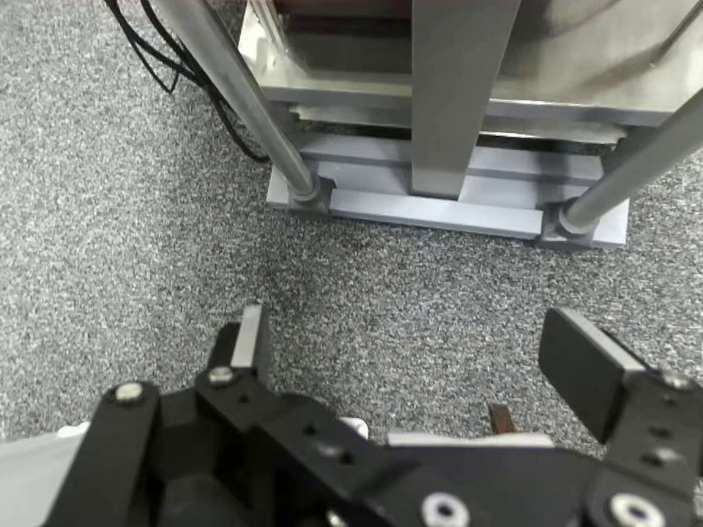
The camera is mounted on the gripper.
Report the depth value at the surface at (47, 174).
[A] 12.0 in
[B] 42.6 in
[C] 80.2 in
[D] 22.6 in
B
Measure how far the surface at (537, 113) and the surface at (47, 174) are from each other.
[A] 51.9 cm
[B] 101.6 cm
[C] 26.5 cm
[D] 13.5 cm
B
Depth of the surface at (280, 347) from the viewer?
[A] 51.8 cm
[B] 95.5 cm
B
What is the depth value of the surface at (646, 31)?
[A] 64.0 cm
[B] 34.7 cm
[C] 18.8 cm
A
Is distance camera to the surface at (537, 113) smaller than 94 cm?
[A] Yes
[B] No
A
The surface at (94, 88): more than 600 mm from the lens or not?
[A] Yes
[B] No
A
